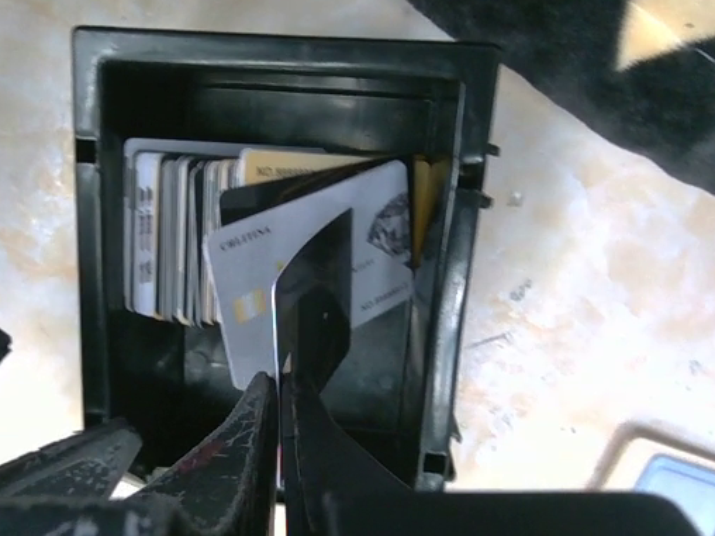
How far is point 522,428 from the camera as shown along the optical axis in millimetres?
272

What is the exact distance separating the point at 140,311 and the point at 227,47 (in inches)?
3.50

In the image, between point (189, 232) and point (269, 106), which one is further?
point (269, 106)

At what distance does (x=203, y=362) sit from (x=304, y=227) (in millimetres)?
107

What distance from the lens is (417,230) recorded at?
23.3 centimetres

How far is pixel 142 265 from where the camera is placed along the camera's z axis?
0.634ft

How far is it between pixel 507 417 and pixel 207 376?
0.442 feet

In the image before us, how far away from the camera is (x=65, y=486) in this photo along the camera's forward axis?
15.2cm

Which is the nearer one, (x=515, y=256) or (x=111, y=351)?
(x=111, y=351)

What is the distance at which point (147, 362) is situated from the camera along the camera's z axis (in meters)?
0.223

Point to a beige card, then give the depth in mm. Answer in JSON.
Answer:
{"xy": [308, 168], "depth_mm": 195}

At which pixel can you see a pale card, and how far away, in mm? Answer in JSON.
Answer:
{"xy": [254, 262], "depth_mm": 184}

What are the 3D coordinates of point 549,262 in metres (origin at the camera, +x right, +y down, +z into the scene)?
(0.078, -0.002, 0.257)

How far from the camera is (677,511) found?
0.115ft

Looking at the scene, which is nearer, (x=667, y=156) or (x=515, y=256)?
(x=667, y=156)

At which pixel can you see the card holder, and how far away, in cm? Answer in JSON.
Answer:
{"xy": [103, 238], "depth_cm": 18.3}

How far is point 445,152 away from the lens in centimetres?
18.8

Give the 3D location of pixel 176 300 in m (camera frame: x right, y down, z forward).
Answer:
(-0.060, 0.011, 0.197)

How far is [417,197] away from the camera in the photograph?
9.13 inches

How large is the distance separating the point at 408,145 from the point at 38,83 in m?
0.157
